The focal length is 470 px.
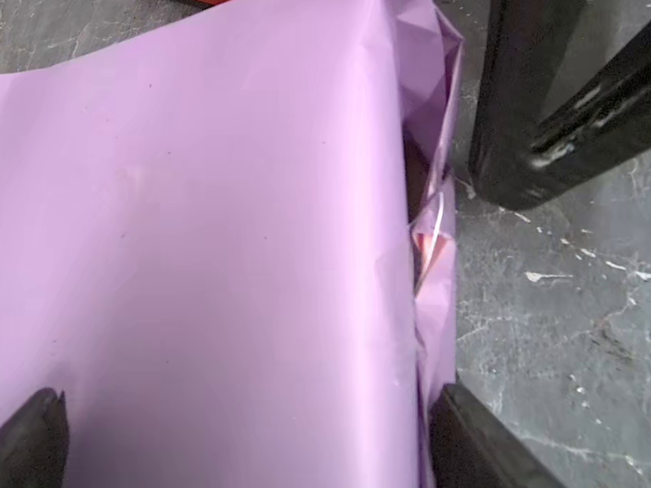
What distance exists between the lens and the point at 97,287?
10.2 cm

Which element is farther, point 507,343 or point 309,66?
point 507,343

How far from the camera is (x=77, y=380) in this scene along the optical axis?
97 mm

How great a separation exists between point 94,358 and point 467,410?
7.2cm

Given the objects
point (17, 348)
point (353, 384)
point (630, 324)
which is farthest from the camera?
point (630, 324)

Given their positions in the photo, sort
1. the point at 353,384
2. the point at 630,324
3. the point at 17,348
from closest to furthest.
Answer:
the point at 353,384 → the point at 17,348 → the point at 630,324

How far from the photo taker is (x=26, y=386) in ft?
0.329

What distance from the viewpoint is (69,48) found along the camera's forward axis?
0.259 metres

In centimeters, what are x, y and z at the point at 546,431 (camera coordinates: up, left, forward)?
(-4.4, -5.6, 14.7)

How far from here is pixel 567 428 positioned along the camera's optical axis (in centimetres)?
14.6

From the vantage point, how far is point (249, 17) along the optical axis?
0.109 meters

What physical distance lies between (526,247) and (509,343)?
2.8 cm

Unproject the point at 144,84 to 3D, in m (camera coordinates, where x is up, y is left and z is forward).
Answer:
(0.040, 0.049, 0.118)

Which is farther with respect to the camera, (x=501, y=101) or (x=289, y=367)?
(x=501, y=101)

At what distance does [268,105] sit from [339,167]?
23 mm

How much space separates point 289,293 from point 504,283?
0.096 m

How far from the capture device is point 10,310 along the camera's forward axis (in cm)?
10.9

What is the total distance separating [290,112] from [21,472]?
0.249 feet

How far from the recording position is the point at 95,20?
262mm

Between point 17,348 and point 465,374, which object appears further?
point 465,374

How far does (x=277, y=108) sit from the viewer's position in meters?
0.097

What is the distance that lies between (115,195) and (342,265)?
61 mm

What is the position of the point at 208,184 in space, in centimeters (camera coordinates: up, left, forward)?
(1.2, 2.5, 9.9)
